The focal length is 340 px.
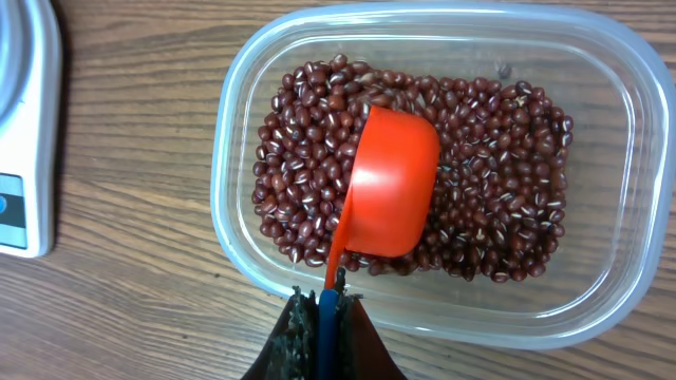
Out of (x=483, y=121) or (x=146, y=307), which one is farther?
(x=146, y=307)

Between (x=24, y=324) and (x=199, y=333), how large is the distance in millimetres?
162

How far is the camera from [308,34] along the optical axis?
0.137m

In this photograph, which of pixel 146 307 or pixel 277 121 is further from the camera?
pixel 146 307

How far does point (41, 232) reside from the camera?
252 mm

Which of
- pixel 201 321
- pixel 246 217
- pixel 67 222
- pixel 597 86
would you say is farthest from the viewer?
pixel 67 222

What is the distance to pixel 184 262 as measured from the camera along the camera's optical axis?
0.234 meters

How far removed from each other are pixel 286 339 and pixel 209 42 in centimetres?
22.0

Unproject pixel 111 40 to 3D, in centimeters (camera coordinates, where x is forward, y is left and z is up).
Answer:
(24.9, 16.4, 10.9)

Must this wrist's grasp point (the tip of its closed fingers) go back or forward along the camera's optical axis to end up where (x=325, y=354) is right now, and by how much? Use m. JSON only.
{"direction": "back", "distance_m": 0.024}

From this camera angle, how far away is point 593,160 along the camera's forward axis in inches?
6.78

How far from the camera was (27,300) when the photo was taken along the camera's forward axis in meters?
0.272

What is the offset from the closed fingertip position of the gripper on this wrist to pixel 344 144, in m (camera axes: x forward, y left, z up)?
(0.051, -0.004, 0.054)

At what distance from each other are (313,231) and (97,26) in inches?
9.46

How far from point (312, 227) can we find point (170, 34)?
18.4 cm

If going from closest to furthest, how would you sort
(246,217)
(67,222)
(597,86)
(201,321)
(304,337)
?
(304,337) < (246,217) < (597,86) < (201,321) < (67,222)

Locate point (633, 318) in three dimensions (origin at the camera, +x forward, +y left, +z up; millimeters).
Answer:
(169, -148, -64)

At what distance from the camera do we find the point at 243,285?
0.223 m

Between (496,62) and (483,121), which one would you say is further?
(496,62)

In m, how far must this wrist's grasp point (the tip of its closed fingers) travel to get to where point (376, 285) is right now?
0.111

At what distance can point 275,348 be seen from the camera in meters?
0.062

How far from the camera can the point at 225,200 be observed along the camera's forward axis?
5.65 inches

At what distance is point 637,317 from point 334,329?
179 mm

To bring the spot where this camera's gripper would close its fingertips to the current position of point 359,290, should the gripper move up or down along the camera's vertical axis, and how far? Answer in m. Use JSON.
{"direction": "down", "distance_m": 0.026}

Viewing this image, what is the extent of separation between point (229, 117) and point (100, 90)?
0.177m

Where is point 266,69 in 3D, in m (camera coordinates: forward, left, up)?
(0.143, 0.029, 0.050)

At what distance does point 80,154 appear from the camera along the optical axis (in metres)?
0.257
